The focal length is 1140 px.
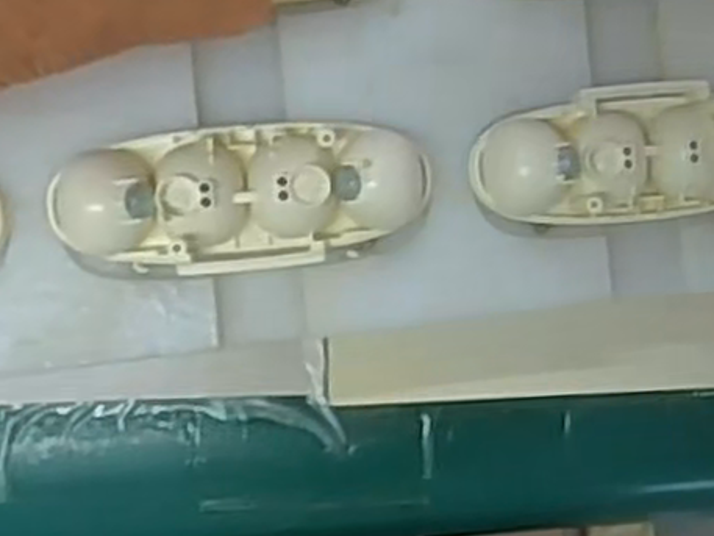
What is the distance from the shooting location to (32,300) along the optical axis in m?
0.211

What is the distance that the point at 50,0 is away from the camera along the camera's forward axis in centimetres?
14.4

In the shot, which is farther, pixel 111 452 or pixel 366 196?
pixel 111 452

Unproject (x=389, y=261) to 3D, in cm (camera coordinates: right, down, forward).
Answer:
(0.7, -0.1, 21.6)

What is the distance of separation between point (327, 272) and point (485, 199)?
0.032 metres

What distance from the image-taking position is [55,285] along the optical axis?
21.1cm

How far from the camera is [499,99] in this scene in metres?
0.213

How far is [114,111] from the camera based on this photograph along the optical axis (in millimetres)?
212

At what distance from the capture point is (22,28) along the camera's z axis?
143 mm

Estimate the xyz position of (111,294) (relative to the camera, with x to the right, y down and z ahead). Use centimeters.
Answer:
(-4.2, 0.4, 21.1)

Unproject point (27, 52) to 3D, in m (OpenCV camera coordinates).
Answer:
(-0.039, -0.026, 0.146)

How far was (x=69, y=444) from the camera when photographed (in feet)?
0.764

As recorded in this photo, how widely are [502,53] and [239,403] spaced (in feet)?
0.283

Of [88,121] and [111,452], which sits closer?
[88,121]

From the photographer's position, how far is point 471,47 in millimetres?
213

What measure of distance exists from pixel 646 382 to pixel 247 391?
8.4cm

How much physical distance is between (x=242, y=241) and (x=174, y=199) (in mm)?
18

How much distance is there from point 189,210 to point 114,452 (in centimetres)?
6.0

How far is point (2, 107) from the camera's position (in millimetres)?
207
